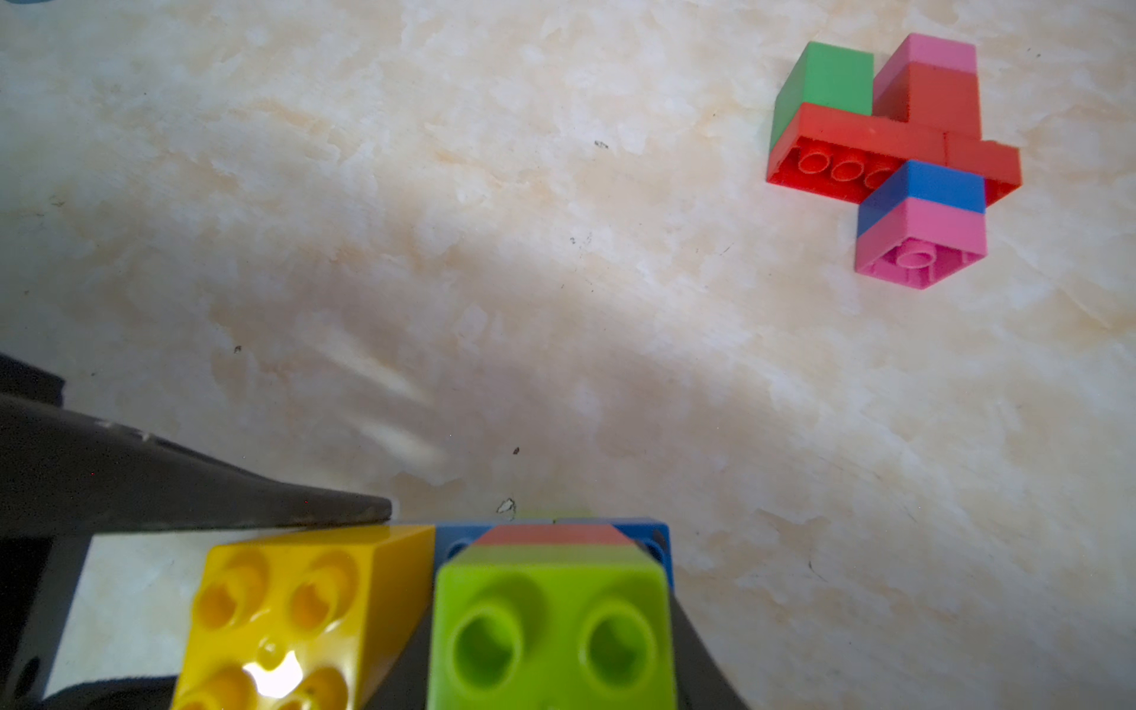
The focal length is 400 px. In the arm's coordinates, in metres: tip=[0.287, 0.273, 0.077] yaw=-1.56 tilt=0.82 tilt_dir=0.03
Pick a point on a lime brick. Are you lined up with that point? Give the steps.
Lime brick: at (553, 632)
Where the gripper would land, going straight down: (560, 541)
Error right in the image ≈ 0.001 m
Error up in the image ≈ 0.000 m
Image right, in the arm's axes = (cos(yaw), sin(yaw)) = (cos(-1.56), sin(-1.56)) = (0.011, -1.000)
Image up, in the arm's axes = (-sin(yaw), cos(yaw)) = (1.000, 0.011)
Move = error right * image right + error up * image up = 0.001 * (0.011, -1.000) + 0.000 * (1.000, 0.011) = (0.000, -0.001) m
Target = tip + move = (0.287, 0.273) + (0.000, -0.001) = (0.287, 0.272) m
Length of the move = sqrt(0.000^2 + (-0.001)^2) = 0.001 m
Lined up (within 0.02 m)? 0.001 < 0.02, so yes
